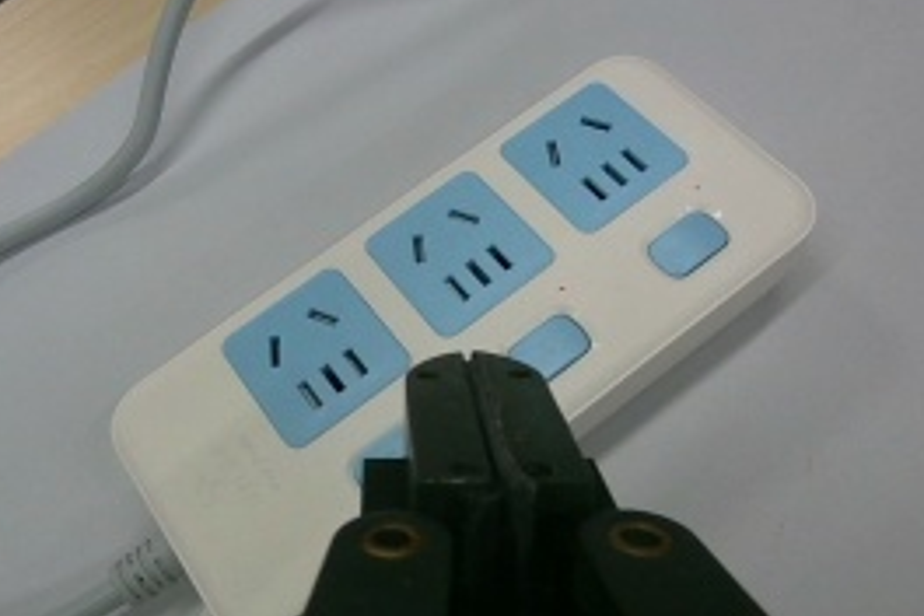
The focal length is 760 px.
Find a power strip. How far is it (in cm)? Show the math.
Pixel: (603, 232)
Edge pixels: (169, 537), (745, 140)
Span in pixels = √((745 − 169)² + (537 − 140)²) = 700 px
Actual span ≈ 16.6 cm
Depth = focal length × actual span / span in pixels = 760 × 16.6 / 700 = 18.0 cm
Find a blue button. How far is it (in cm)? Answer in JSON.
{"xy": [698, 236], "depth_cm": 17.8}
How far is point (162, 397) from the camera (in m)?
0.178
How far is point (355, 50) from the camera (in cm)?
25.7
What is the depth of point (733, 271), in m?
0.174
